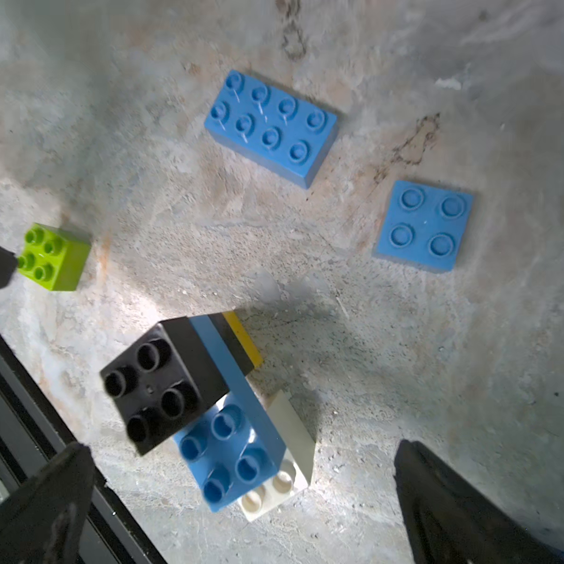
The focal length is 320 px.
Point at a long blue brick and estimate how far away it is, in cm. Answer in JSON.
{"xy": [272, 126], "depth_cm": 15.5}
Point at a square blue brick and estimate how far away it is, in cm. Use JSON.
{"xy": [424, 224], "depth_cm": 13.9}
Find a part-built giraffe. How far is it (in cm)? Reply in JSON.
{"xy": [218, 419], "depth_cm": 11.5}
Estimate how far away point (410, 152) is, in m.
0.156
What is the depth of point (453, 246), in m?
0.133
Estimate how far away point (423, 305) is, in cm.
15.3
